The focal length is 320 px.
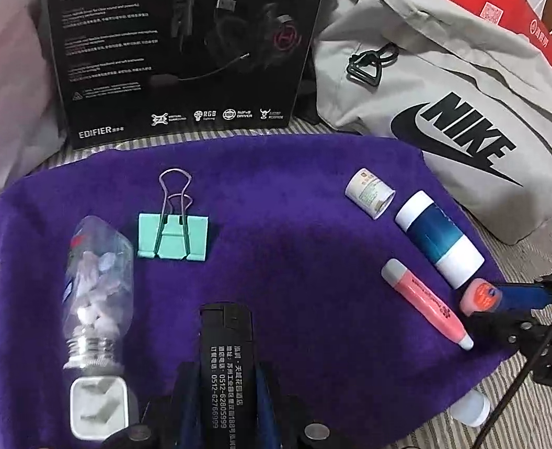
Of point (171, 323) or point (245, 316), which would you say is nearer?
point (245, 316)

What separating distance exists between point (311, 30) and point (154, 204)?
0.654ft

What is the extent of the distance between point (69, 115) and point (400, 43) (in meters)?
0.300

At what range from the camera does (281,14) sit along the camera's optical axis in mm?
225

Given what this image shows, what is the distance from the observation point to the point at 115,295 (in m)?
0.138

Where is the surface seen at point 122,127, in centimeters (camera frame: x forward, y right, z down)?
(24.7, -12.7, -8.9)

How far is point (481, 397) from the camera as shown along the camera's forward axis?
15.4 cm

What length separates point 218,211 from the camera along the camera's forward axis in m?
0.218

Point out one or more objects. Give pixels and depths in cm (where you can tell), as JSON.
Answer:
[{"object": "purple cloth", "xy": [284, 250], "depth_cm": 20.8}, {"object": "grey Nike bag", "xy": [467, 125], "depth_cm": 25.4}, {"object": "mint binder clip", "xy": [172, 235], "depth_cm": 18.1}, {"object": "clear bottle", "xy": [101, 287]}, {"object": "white charger plug", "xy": [98, 407], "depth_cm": 9.9}, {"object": "black Edifier box", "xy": [184, 31], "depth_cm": 20.8}]

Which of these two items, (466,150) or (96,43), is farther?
(466,150)

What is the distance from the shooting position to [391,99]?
276mm

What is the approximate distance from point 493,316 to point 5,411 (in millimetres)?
275

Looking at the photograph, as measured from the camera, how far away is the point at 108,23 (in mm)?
177

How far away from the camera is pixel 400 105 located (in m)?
0.274

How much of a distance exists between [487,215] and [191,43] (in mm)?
322

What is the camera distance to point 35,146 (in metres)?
0.201

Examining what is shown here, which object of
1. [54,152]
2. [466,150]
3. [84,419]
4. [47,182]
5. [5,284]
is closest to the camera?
[84,419]

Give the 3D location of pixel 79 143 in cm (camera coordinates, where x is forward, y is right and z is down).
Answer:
(23.7, -16.5, -7.9)
